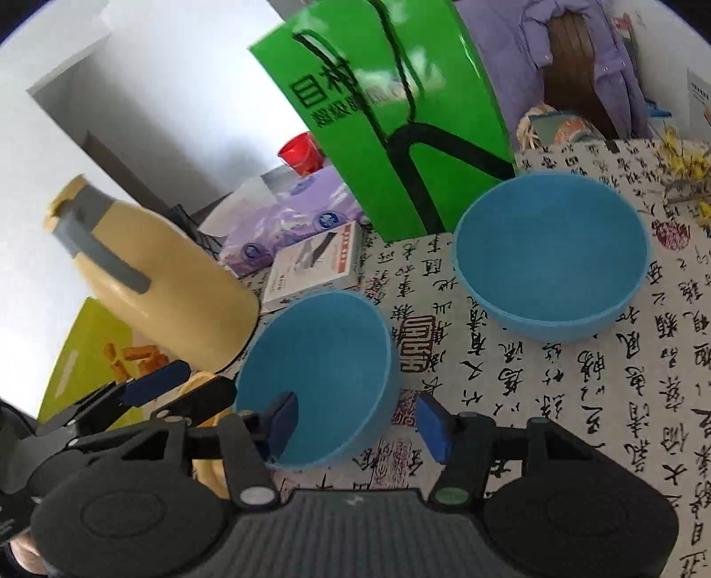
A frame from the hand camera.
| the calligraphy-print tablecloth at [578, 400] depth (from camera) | 19 cm |
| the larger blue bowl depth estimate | 25 cm |
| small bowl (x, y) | [320, 356] |
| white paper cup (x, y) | White paper cup not found |
